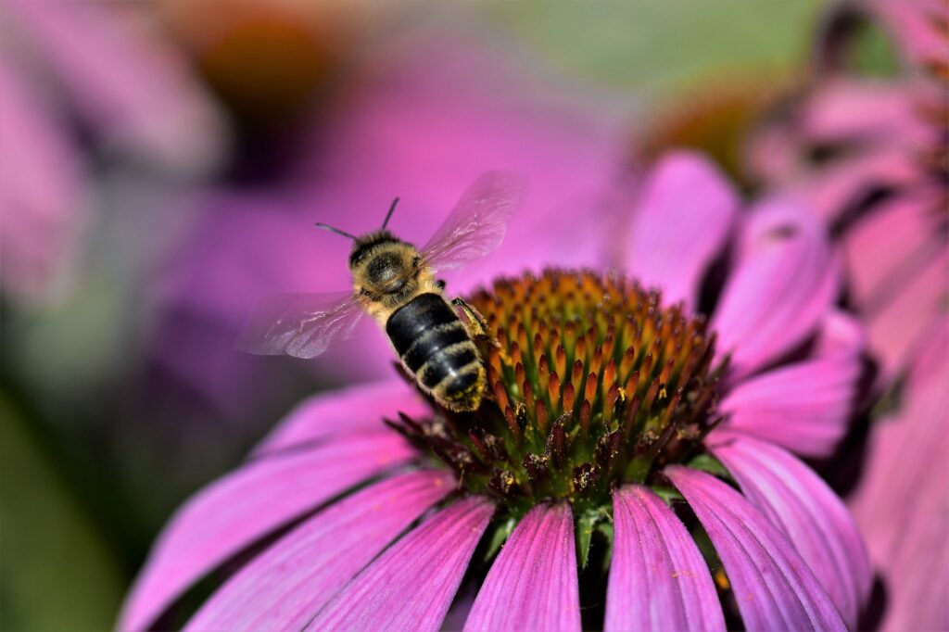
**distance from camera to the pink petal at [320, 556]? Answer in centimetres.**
10.9 centimetres

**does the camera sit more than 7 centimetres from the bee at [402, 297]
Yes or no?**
Yes

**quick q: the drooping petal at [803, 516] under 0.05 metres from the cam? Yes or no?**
No

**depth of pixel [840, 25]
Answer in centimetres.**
14.8 centimetres

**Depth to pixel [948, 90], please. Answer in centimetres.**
12.9 centimetres

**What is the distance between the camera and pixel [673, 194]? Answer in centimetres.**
13.7 centimetres

